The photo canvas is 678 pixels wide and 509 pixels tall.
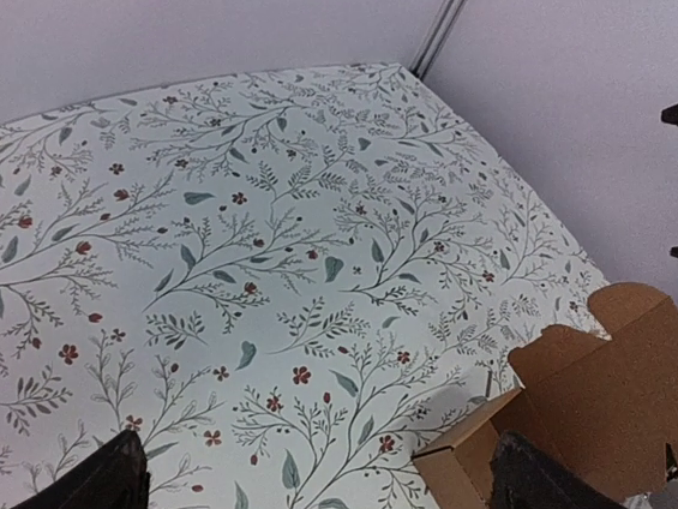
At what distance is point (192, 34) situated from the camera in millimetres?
467

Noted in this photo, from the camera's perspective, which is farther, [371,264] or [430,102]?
[430,102]

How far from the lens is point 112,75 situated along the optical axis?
0.44 meters

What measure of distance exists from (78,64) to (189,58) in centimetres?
15.6

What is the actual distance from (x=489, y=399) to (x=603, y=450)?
135 millimetres

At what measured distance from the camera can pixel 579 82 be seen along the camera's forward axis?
58.4 centimetres

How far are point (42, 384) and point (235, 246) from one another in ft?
0.73

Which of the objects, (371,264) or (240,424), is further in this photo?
(371,264)

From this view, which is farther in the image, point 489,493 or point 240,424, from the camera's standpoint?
point 489,493

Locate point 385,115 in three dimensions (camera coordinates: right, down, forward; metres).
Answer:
(0.076, -0.221, 0.628)

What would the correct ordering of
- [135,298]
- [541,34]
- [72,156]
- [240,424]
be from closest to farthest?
[240,424] < [135,298] < [72,156] < [541,34]

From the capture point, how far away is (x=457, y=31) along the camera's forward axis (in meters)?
0.73

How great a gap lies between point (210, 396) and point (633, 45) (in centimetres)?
75.7

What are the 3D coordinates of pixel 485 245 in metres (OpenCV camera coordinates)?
(0.197, -0.012, 0.527)

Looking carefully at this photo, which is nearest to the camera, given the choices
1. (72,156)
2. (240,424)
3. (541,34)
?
(240,424)

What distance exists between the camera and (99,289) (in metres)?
0.32

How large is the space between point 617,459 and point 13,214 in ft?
1.99

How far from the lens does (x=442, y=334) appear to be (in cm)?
41.6

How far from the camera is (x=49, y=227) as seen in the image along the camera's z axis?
1.072 feet

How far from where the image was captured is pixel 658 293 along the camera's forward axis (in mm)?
224

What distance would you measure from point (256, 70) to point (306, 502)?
582 millimetres

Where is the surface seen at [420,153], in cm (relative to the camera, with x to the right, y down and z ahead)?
(12.4, -15.3, 60.0)

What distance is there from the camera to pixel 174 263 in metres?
0.36
